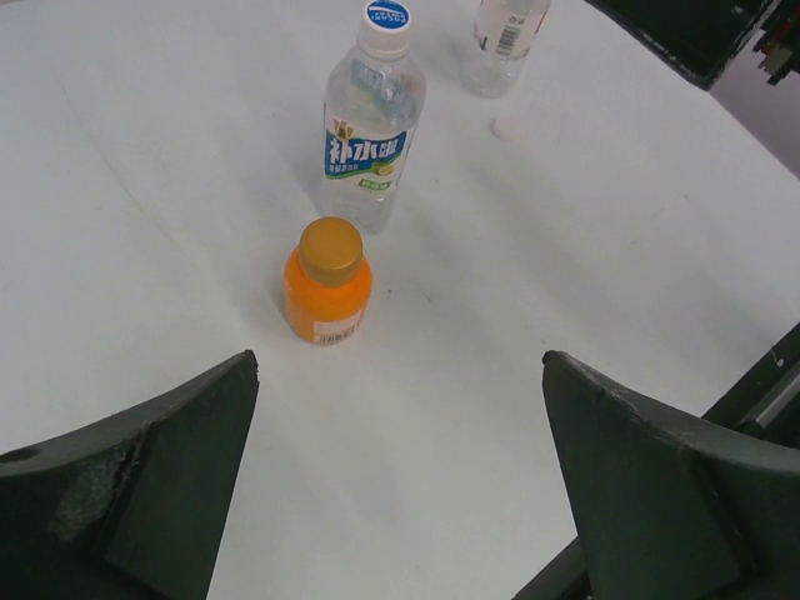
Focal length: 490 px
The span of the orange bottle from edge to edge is 61mm.
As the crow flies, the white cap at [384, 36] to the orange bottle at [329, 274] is 144mm.
